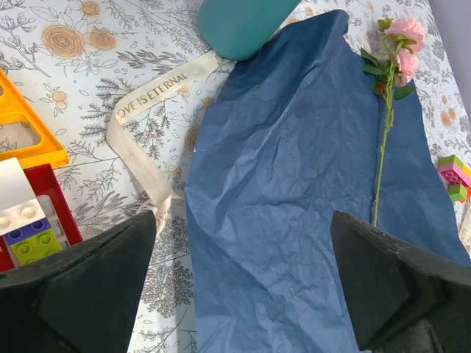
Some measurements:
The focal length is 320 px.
Tell me if the cream ribbon located at column 160, row 88 is further right than the fingers.
[1] Yes
[2] No
[2] No

Tell me if the blue paper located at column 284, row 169 is further right than the fingers.
[1] Yes
[2] No
[1] Yes

If I'm looking through this camera, how far away is the blue paper?
[1] 0.435 meters
[2] 0.929 meters
[1] 0.435 meters

how far forward along the gripper's axis is the cream ribbon located at column 160, row 88 relative to the finger tips
[1] 0.153 meters
[2] 0.248 meters
[2] 0.248 meters

